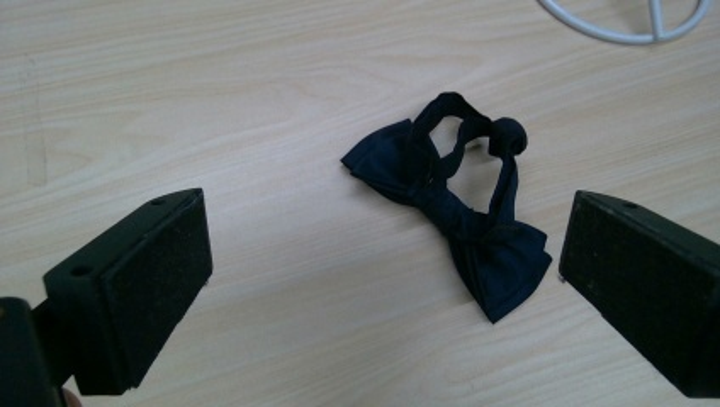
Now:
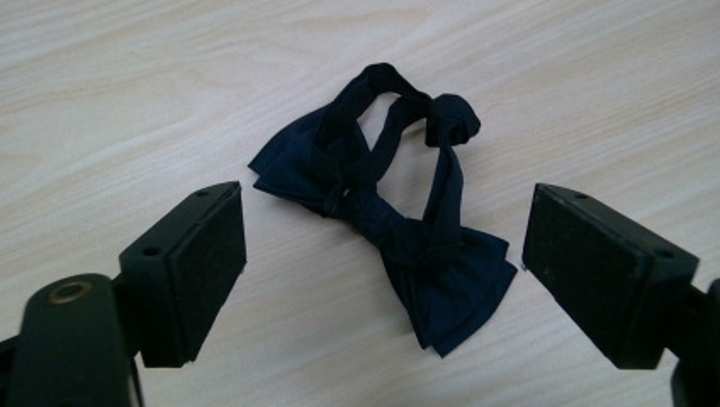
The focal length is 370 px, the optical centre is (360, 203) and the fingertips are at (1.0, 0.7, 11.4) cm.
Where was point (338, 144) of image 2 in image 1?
[415, 150]
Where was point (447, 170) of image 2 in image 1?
[509, 173]
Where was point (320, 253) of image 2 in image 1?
[395, 234]
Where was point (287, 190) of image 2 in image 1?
[378, 180]
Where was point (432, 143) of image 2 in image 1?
[493, 153]
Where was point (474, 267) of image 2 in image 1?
[522, 252]
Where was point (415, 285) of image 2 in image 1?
[477, 259]
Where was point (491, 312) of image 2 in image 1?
[531, 292]
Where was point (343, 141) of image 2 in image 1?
[420, 148]
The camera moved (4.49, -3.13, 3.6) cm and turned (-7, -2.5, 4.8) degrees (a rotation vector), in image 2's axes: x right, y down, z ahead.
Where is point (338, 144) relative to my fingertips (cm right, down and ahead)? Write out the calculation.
Match in image 1: (415, 150)
Lens distortion: small
With the camera's turn undone = (415, 150) rotated by (7, 2.5, -4.8) degrees = (427, 97)
Parallax in x = 427 - 338 = 89 px
Pixels from centre = 427 - 360 = 67 px
Depth = (focal length * move right - pixels from centre * move ahead) / parallax = (370 * 4.49 - 67 * 3.6) / 89 = (1661.3 - 241.2) / 89 = 1420.1 / 89 = 16.0 cm
Right of the camera = (x - centre x) * depth / focal length = (338 - 360) * 16.0 / 370 = -1.0 cm
Down from the camera = (y - centre y) * depth / focal length = (144 - 203) * 16.0 / 370 = -2.6 cm
From the fingertips = (right, down, depth) - fingertips = (-1.0, -2.6, 16.0) - (1.0, 0.7, 11.4) = (-2.0, -3.3, 4.6) cm
Between the fingers? no
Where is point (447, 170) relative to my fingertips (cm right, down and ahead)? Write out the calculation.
Match in image 1: (509, 173)
Lens distortion: small
With the camera's turn undone = (509, 173) rotated by (7, 2.5, -4.8) degrees = (526, 112)
Parallax in x = 526 - 447 = 79 px
Pixels from centre = 526 - 360 = 166 px
Depth = (focal length * move right - pixels from centre * move ahead) / parallax = (370 * 4.49 - 166 * 3.6) / 79 = (1661.3 - 597.6) / 79 = 1063.7 / 79 = 13.5 cm
Right of the camera = (x - centre x) * depth / focal length = (447 - 360) * 13.5 / 370 = 3.2 cm
Down from the camera = (y - centre y) * depth / focal length = (170 - 203) * 13.5 / 370 = -1.2 cm
From the fingertips = (right, down, depth) - fingertips = (3.2, -1.2, 13.5) - (1.0, 0.7, 11.4) = (2.2, -1.9, 2.1) cm
Between the fingers? no
